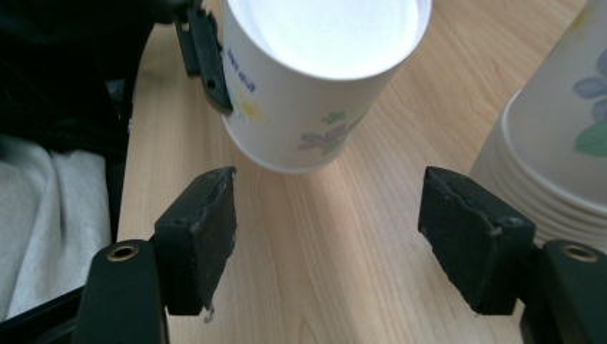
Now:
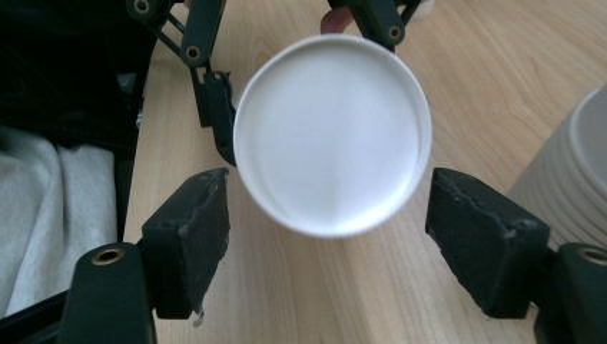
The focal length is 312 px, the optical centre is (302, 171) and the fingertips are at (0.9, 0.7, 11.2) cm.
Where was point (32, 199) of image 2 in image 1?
[31, 202]
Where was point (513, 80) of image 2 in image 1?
[476, 80]
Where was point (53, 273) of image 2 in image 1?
[52, 269]
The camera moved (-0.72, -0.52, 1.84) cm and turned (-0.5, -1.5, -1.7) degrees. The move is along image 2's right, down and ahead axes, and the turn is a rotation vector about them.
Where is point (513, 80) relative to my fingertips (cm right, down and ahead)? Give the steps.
Same point in image 1: (476, 80)
Lens distortion: small
With the camera's turn undone = (476, 80) rotated by (0.5, 1.5, 1.7) degrees = (490, 81)
Disparity in x = 490 − 513 = -23 px
Pixels from centre = 490 − 302 = 188 px
Depth = (focal length × move right − pixels from centre × move ahead) / disparity = (312 × (-0.72) − 188 × 1.84) / (-23) = (-224.64 − 345.92) / (-23) = -570.56 / (-23) = 24.8 cm
Right of the camera = (x − centre x) × depth / focal length = (513 − 302) × 24.8 / 312 = 16.8 cm
Down from the camera = (y − centre y) × depth / focal length = (80 − 171) × 24.8 / 312 = -7.2 cm
Offset = (right, down, depth) − fingertips = (16.8, -7.2, 24.8) − (0.9, 0.7, 11.2) = (15.9, -7.9, 13.6) cm
Between the fingers? no
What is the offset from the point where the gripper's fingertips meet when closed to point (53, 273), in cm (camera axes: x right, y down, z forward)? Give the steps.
Same point in image 1: (52, 269)
Lens distortion: small
With the camera's turn undone = (52, 269) rotated by (0.5, 1.5, 1.7) degrees = (63, 257)
Disparity in y = 257 − 273 = -16 px
Pixels from centre = 257 − 171 = 86 px
Depth = (focal length × move down − pixels from centre × move ahead) / disparity = (312 × (-0.52) − 86 × 1.84) / (-16) = (-162.24 − 158.24) / (-16) = -320.48 / (-16) = 20.0 cm
Right of the camera ≈ -16.1 cm
Down from the camera ≈ 6.6 cm
Offset = (right, down, depth) − fingertips = (-16.1, 6.6, 20.0) − (0.9, 0.7, 11.2) = (-17.0, 5.9, 8.8) cm
Between the fingers? no
